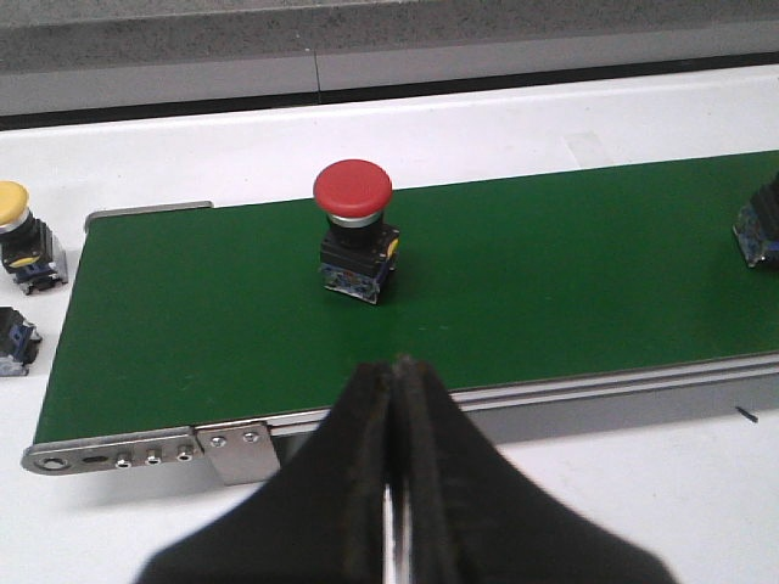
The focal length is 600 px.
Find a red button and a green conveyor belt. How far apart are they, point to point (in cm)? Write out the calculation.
Red button: at (353, 189), depth ~ 28.3 cm
Green conveyor belt: at (203, 319), depth ~ 32.6 cm
Gap in the image plane ~ 10.7 cm
Depth gap = 32.6 - 28.3 = 4.3 cm
Distance = sqrt(gap in the image plane**2 + depth gap**2) = sqrt(10.7**2 + 4.3**2) = 11.5 cm
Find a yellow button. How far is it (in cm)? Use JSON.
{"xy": [15, 197], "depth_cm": 37.9}
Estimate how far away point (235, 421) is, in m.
0.288
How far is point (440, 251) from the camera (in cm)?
35.5
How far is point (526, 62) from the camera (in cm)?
56.4
